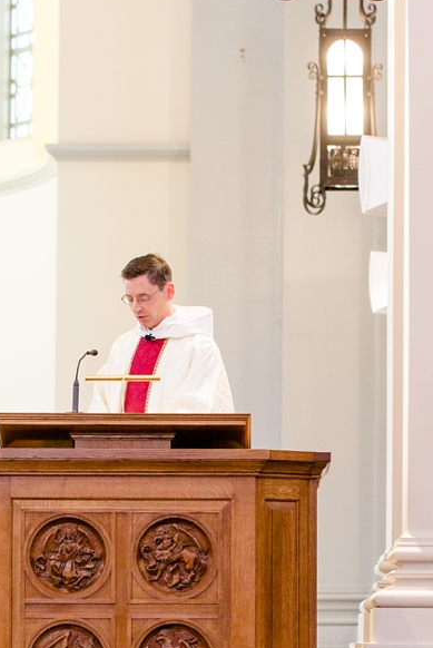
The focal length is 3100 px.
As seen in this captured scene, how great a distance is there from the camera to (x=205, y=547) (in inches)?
398

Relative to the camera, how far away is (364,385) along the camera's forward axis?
24.7 m

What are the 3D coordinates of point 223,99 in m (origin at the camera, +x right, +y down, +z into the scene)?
(0.06, -1.88, 26.02)

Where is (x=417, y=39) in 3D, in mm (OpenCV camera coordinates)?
(749, -1058, 11527)

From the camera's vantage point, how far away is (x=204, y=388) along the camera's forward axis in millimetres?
12729

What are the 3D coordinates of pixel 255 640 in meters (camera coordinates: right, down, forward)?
(0.12, 1.01, 9.90)

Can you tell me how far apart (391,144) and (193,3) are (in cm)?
1161

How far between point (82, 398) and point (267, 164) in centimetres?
330

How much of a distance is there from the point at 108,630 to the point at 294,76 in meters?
15.6

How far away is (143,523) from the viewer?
1017cm

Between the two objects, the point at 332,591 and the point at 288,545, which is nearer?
the point at 288,545

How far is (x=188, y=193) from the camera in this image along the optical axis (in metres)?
26.3

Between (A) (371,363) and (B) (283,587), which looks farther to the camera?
(A) (371,363)

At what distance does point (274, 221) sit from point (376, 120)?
1.88 m

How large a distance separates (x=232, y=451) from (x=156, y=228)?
55.2ft

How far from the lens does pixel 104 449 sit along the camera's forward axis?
10187 mm

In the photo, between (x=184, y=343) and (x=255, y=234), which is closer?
(x=184, y=343)

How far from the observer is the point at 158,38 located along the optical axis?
1060 inches

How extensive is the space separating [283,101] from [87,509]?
15.6 meters

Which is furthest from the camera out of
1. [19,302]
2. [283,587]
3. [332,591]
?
[19,302]

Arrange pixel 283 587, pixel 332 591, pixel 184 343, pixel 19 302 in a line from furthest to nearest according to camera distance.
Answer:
pixel 19 302 → pixel 332 591 → pixel 184 343 → pixel 283 587

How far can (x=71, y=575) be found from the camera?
10178 millimetres

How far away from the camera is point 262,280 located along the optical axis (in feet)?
84.1
